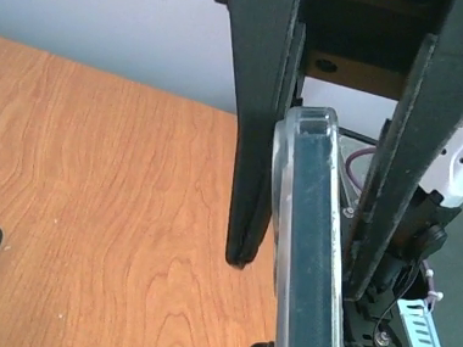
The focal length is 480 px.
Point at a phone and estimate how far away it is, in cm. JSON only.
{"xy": [314, 272], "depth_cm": 7.9}
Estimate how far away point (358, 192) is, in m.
0.666
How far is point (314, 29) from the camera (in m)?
0.137
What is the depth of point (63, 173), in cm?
46.3
